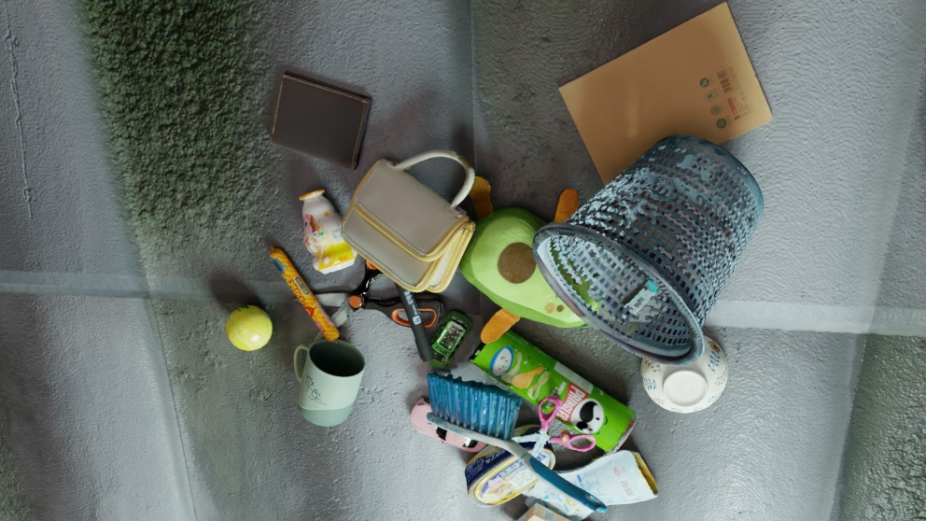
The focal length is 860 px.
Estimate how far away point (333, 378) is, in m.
1.196
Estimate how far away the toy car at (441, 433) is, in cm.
125.5
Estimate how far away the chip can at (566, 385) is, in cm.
117.2
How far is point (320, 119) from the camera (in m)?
1.097
